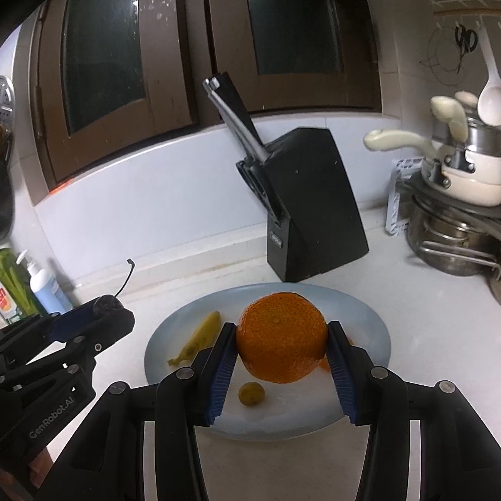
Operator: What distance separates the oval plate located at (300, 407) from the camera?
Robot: 21.8 centimetres
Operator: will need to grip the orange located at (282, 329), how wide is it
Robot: 4.1 centimetres
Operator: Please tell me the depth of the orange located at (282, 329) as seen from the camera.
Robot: 10.0 centimetres
